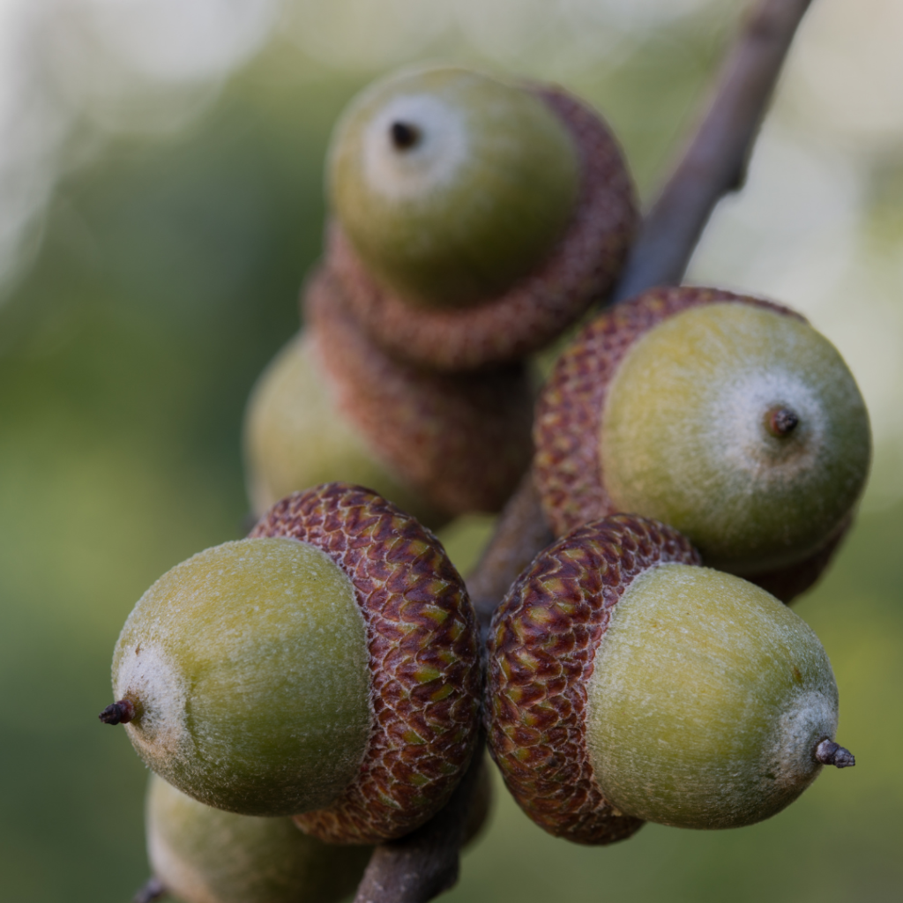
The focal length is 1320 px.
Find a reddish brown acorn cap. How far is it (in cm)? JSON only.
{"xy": [397, 660], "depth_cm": 7.2}
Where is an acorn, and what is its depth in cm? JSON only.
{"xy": [309, 670], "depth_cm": 6.9}
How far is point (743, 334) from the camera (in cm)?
7.9
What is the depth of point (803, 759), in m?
0.068
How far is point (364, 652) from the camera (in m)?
0.072
